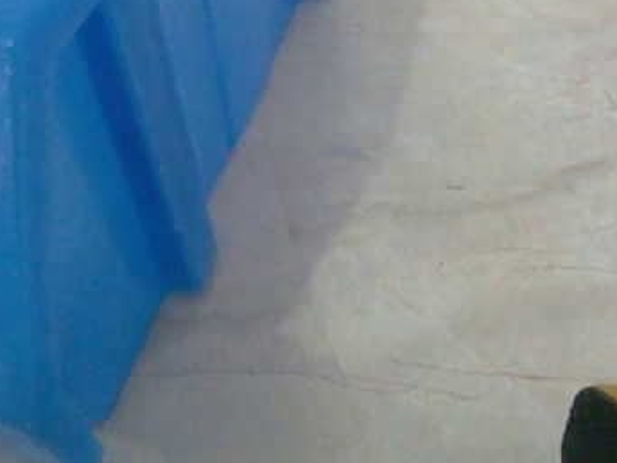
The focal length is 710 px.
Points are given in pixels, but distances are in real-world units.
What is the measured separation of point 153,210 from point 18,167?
6.2cm

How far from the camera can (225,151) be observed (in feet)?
0.71

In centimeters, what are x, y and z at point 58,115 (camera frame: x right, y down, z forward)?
(-4.4, -2.0, 11.8)

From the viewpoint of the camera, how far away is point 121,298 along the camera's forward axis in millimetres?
167

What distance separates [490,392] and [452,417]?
11 millimetres

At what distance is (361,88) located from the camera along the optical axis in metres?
0.24

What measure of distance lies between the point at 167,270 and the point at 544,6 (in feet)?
0.56

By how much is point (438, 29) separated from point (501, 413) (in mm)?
141

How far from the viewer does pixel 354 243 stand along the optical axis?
205 mm

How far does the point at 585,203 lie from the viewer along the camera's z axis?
0.21m

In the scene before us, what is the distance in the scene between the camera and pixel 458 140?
8.85 inches

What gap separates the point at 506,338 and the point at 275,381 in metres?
0.06

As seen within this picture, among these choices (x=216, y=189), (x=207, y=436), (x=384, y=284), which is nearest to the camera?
(x=207, y=436)

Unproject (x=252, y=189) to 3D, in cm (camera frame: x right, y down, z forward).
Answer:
(-1.8, -1.3, 21.8)

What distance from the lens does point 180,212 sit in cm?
16.9

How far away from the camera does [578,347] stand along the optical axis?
0.602ft

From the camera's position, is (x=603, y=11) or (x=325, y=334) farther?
(x=603, y=11)

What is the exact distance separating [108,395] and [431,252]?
0.308 ft

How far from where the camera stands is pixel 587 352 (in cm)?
18.3

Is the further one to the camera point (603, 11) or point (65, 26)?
point (603, 11)

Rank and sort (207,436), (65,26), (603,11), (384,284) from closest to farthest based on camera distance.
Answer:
(65,26) → (207,436) → (384,284) → (603,11)

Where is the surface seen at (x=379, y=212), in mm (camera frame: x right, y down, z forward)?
(20, -6, 210)

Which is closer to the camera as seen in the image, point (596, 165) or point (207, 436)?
point (207, 436)
